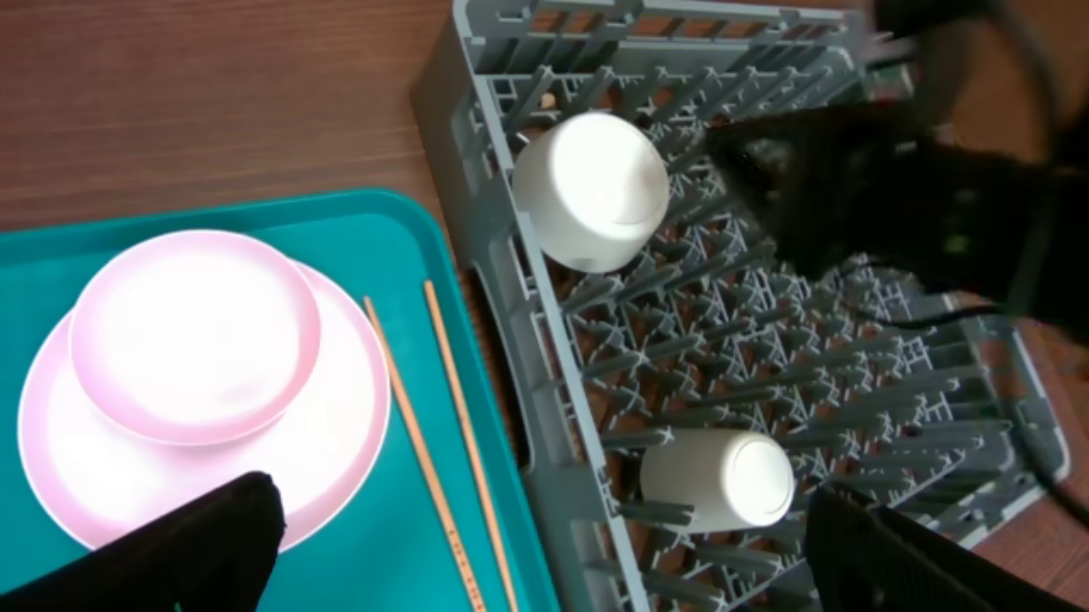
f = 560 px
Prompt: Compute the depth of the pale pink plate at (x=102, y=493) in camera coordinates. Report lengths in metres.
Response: 0.299 m.

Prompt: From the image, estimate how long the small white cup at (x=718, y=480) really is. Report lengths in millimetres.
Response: 104 mm.

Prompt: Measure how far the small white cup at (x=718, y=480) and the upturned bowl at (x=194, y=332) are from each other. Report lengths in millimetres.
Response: 333 mm.

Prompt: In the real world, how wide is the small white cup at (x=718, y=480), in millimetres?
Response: 63 mm.

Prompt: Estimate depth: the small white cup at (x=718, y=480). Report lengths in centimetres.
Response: 33.5 cm.

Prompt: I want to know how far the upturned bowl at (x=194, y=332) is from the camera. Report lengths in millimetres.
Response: 336 mm.

